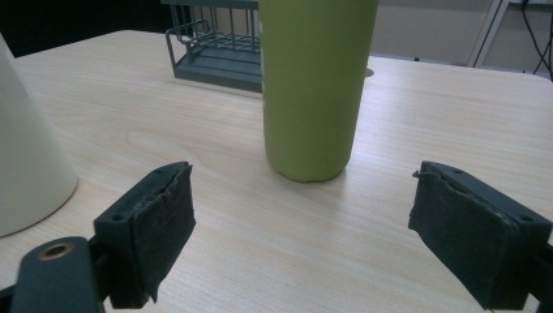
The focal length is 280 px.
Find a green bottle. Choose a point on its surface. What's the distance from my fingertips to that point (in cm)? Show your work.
Where the fingertips would meet: at (298, 173), depth ≈ 11.2 cm
Green bottle: at (316, 30), depth ≈ 15.0 cm
Forward = object depth - fingertip depth = 15.0 - 11.2 = 3.8 cm
Right of the fingertips ≈ 1.2 cm
Down from the fingertips ≈ -7.3 cm
Total distance = √(forward² + right² + down²) = √(3.8² + 1.2² + (-7.3)²) = 8.3 cm
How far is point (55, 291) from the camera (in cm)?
4.8
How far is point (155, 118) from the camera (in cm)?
30.5
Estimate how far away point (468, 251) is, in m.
0.074
